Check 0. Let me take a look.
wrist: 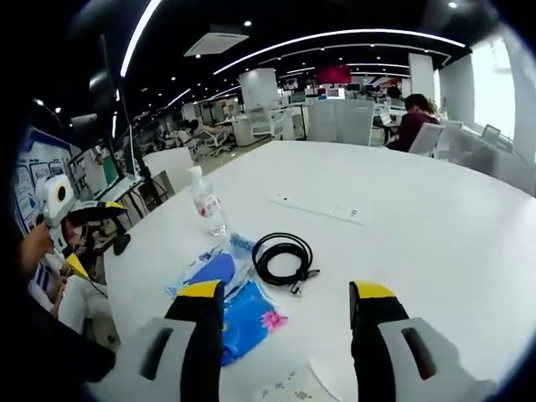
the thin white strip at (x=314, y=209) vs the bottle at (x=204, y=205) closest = bottle
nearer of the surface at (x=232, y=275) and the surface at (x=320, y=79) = surface at (x=232, y=275)
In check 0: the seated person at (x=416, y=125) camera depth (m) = 1.01
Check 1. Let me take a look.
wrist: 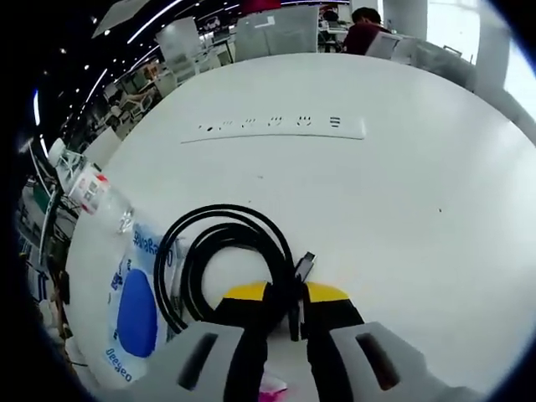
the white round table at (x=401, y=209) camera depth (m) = 0.15
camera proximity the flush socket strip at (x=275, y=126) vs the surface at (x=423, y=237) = surface at (x=423, y=237)
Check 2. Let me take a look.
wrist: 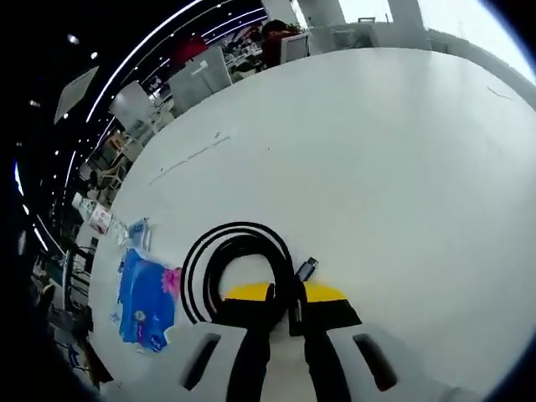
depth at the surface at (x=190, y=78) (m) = 0.75
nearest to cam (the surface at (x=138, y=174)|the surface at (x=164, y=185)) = surface at (x=164, y=185)
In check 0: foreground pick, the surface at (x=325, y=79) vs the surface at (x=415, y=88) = surface at (x=325, y=79)
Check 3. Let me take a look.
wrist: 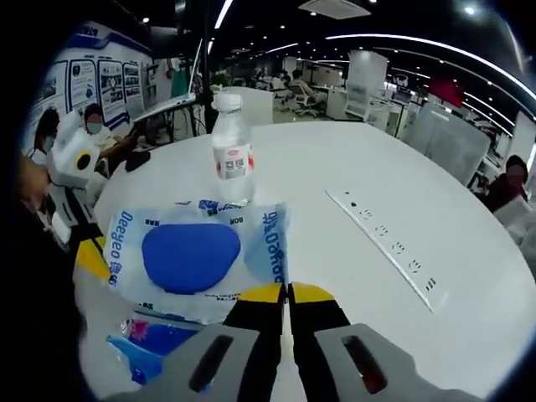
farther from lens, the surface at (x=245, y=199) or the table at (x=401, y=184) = table at (x=401, y=184)
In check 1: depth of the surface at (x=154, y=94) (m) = 2.50
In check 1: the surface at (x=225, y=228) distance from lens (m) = 0.15
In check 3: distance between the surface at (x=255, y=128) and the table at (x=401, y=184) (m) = 0.54
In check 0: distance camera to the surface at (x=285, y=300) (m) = 0.27
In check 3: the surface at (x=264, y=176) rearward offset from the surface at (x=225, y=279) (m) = 0.23
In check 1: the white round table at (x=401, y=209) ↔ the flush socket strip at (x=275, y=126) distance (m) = 0.20
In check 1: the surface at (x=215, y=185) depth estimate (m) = 0.20
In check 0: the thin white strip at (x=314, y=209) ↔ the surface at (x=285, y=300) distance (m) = 0.26
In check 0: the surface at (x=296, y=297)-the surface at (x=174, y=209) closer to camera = surface at (x=296, y=297)
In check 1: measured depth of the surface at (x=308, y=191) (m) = 0.17
